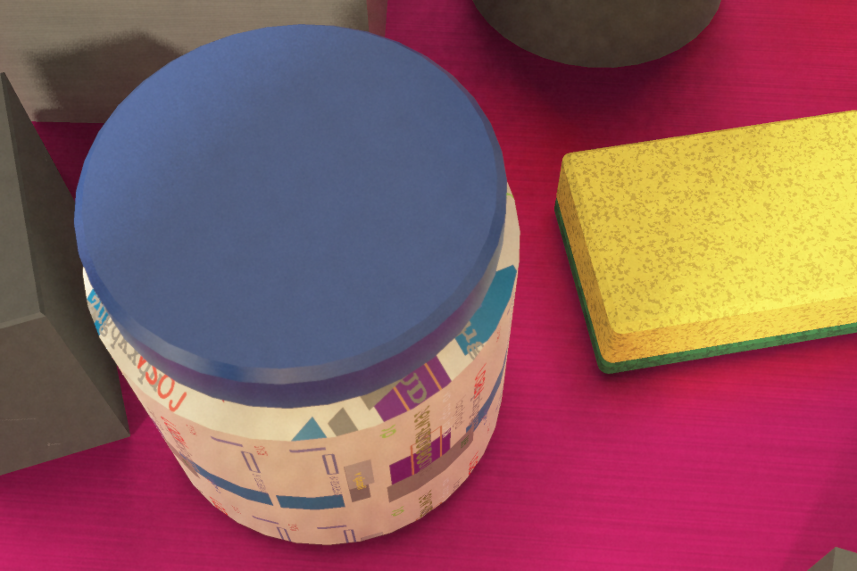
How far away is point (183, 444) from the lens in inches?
8.70

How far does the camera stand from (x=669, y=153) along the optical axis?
11.35 inches

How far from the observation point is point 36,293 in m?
0.22

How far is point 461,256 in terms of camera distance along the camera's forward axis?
7.58 inches

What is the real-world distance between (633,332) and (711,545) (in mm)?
56

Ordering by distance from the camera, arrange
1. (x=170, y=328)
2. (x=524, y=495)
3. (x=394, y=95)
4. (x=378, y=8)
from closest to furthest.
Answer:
(x=170, y=328), (x=394, y=95), (x=524, y=495), (x=378, y=8)

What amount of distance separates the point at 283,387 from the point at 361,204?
38 millimetres

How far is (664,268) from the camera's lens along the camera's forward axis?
271mm

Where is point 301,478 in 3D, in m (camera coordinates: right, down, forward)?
(-0.026, 0.039, 0.215)

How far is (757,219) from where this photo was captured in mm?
278

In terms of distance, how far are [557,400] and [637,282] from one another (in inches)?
1.54

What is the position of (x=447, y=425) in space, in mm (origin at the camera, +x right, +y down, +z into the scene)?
(4, 29, 220)

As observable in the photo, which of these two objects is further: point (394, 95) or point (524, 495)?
point (524, 495)

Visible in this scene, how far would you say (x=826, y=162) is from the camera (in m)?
0.29

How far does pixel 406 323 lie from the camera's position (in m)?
0.19

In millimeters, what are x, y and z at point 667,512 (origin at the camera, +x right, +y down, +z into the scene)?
(60, 57, 267)

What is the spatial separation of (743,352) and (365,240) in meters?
0.14

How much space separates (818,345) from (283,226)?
0.17 m

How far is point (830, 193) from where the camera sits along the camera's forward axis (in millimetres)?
282

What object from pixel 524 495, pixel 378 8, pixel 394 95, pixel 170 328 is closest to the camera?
pixel 170 328

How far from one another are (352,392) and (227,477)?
5.0 cm

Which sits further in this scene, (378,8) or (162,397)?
(378,8)
